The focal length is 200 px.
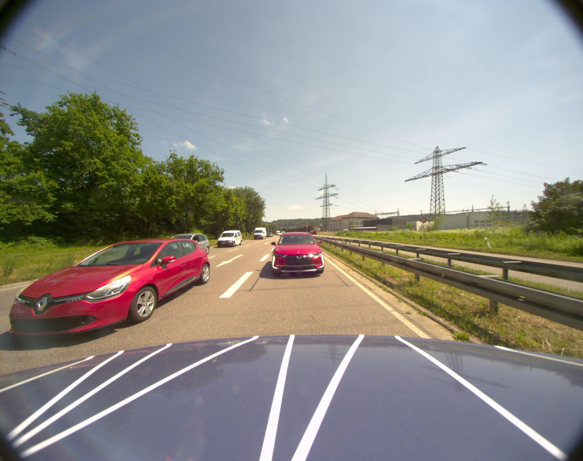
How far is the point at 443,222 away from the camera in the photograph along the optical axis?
126 feet

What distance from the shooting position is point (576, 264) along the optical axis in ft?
36.2

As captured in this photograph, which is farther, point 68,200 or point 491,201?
point 491,201

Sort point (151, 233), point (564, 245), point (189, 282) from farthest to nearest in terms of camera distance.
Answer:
point (151, 233), point (564, 245), point (189, 282)

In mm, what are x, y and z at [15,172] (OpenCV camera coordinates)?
(-19787, -4323, 14624)

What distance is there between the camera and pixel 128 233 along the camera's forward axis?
2771 cm

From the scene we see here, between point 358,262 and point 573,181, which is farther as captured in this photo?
point 573,181

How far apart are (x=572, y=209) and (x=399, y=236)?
1827cm

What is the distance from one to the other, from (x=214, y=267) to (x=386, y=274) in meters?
7.63

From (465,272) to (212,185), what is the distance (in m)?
24.2

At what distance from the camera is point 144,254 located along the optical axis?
513cm

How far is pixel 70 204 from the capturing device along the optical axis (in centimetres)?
1702

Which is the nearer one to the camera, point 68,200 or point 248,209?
point 68,200

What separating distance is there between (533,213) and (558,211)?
5.58 metres

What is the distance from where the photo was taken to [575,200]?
58.1 feet

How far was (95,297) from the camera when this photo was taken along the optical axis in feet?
10.1

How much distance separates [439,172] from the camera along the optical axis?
5351 centimetres

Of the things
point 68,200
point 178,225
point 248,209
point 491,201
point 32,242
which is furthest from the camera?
point 248,209

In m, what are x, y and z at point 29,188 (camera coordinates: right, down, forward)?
(-18.88, -3.13, 14.70)

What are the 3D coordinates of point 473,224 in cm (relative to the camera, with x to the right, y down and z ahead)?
(2865, -126, 3239)

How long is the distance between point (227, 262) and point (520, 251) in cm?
2005

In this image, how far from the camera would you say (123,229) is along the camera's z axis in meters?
25.9

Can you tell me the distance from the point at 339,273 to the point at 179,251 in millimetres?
5432
